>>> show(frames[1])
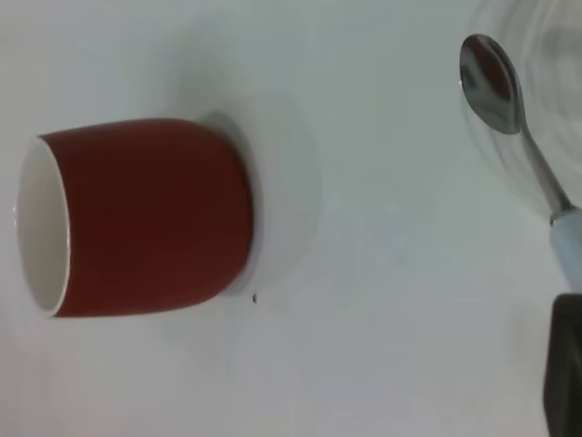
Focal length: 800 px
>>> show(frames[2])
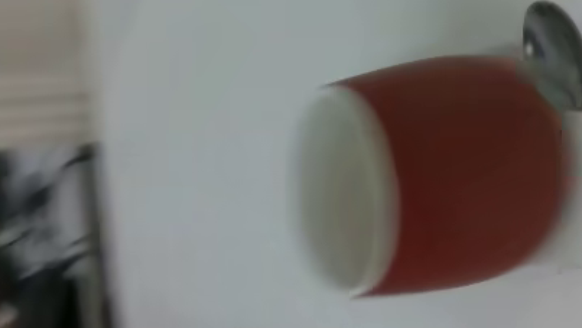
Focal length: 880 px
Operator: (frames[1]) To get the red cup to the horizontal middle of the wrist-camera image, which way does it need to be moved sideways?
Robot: right
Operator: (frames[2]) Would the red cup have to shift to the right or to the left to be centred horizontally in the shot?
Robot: left
